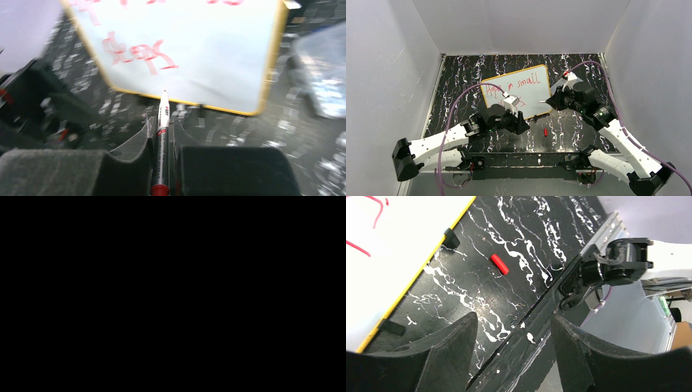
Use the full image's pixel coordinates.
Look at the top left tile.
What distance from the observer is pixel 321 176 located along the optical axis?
0.287 meters

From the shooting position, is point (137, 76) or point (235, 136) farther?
point (137, 76)

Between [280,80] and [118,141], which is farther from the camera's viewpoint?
[118,141]

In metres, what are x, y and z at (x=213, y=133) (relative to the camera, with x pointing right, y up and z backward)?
(0.082, -0.069, -0.362)

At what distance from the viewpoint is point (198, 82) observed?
1.028 ft

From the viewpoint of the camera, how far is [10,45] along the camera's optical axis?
59.4 centimetres

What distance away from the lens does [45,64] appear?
0.219 metres

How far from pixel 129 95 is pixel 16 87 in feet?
0.870

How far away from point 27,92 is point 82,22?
0.584 ft

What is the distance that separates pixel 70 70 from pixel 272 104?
0.575 metres

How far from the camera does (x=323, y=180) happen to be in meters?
0.284

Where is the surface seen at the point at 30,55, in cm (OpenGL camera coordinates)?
(-53.3, 16.4, -65.2)

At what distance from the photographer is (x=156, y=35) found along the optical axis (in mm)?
279

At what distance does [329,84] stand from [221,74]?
164mm

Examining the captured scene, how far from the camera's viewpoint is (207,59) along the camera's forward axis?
272 mm

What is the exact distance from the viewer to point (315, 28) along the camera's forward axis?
0.323 metres

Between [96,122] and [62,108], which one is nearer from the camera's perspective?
[62,108]
